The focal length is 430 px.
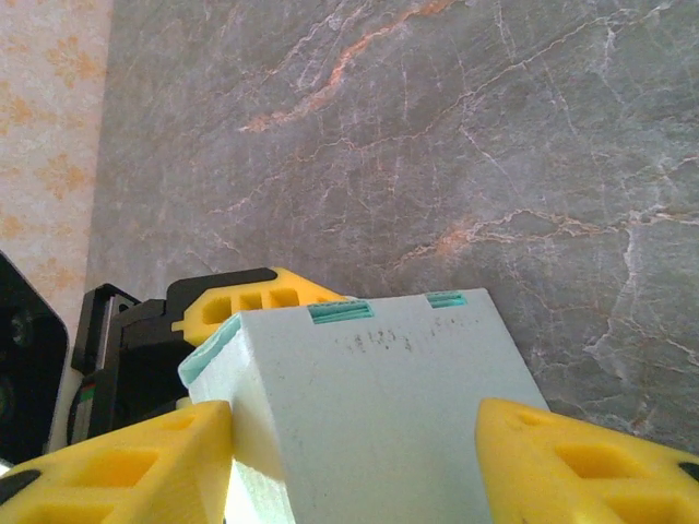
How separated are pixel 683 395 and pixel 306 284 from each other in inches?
4.65

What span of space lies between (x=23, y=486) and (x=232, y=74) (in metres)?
0.290

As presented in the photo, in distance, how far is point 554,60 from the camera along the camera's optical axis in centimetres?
14.3

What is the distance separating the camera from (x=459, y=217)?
16.8cm

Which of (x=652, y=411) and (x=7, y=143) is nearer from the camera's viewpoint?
(x=652, y=411)

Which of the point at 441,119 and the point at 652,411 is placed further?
the point at 441,119

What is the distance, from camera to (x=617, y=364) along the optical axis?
0.419 feet

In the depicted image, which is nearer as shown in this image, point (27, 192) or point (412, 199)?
point (412, 199)

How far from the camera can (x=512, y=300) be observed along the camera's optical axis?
152 mm

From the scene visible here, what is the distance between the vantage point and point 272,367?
0.290 ft

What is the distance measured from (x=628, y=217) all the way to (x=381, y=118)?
0.113 m

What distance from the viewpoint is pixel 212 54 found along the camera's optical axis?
0.320 metres

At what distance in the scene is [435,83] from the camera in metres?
0.176

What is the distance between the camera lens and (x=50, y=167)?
53.9 cm

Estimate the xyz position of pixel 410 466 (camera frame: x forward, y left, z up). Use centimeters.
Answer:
(9.0, -1.2, -4.4)

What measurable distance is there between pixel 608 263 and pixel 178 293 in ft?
0.467

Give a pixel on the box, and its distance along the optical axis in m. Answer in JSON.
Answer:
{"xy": [382, 415], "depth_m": 0.094}

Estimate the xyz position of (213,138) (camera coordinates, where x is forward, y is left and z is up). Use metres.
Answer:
(0.316, 0.104, 0.090)
